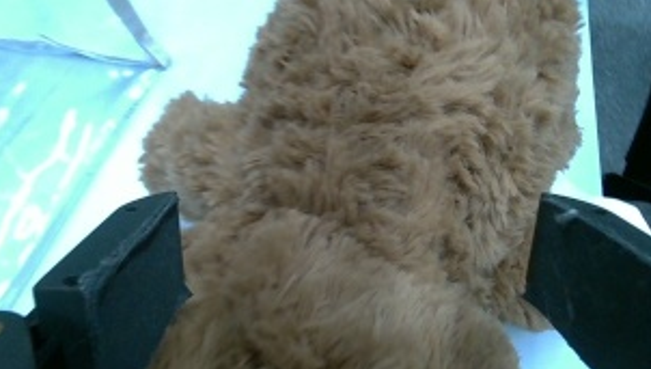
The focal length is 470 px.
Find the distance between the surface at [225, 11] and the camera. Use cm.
about 35.8 cm
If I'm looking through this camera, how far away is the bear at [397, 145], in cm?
about 12.6 cm
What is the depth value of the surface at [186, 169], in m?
about 0.166 m
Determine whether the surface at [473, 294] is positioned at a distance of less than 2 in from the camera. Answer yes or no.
no
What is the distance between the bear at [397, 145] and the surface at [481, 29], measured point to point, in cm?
about 4.3 cm
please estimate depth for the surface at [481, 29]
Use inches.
about 5.3 in
